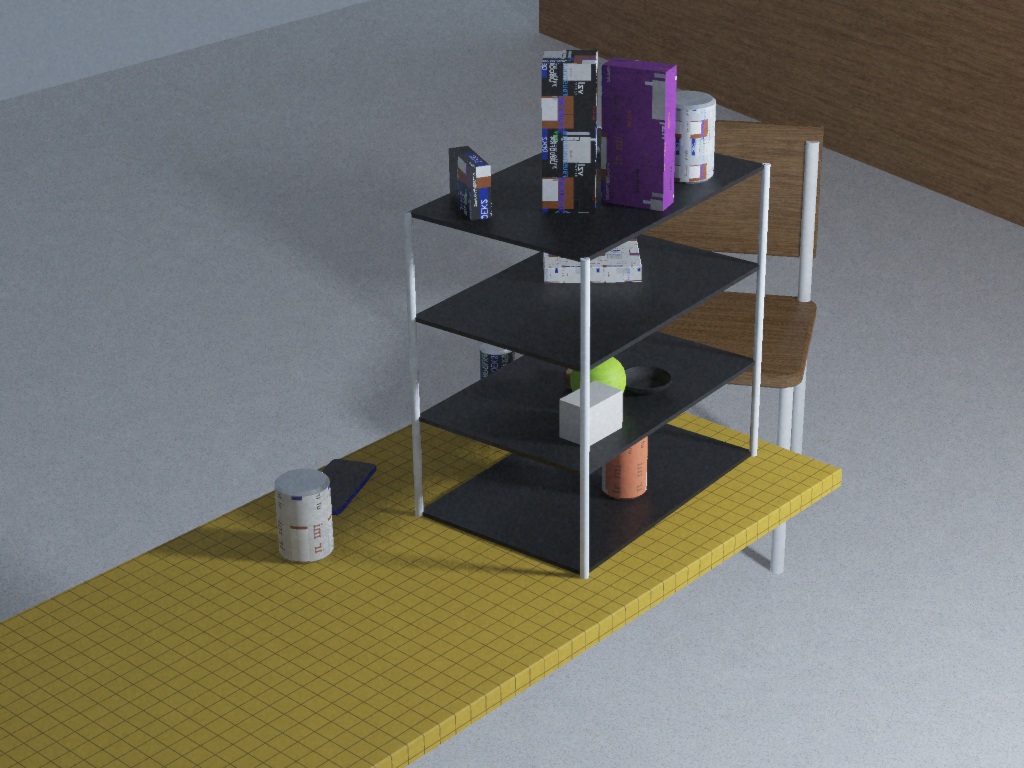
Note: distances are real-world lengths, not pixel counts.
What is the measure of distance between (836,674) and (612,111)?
1.612 m

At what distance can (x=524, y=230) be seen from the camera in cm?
246.4

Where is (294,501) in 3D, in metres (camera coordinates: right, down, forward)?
(-0.288, 0.155, 2.564)

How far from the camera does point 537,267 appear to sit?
2746mm

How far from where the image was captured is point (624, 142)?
2503 millimetres

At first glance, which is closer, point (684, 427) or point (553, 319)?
point (553, 319)

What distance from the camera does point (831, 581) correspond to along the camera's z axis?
4.037m

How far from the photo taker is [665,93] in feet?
8.038

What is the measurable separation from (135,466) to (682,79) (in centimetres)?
330.1

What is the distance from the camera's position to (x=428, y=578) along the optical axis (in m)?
2.570

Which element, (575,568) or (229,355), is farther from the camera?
(229,355)

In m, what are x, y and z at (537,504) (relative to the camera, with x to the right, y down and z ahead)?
(0.036, 0.170, 2.735)

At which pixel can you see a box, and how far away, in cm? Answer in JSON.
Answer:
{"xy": [569, 131], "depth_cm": 247.0}

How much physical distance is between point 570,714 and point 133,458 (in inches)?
57.29

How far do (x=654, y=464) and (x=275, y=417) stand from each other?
2.083 metres

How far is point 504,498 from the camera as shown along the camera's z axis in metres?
2.752

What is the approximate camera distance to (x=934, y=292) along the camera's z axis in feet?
17.778

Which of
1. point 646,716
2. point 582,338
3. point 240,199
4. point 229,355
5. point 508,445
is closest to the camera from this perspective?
point 582,338
